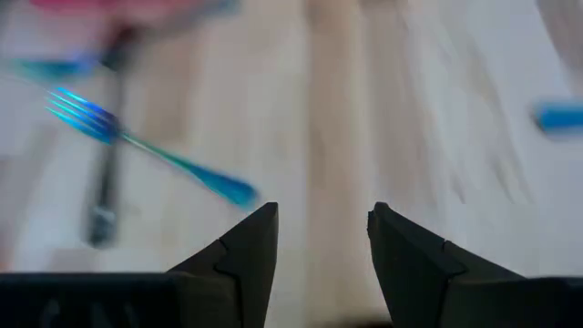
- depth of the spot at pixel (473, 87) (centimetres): 20.0
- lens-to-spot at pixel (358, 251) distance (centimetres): 17.2
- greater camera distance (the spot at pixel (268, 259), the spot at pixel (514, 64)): spot at pixel (514, 64)
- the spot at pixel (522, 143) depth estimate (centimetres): 18.1
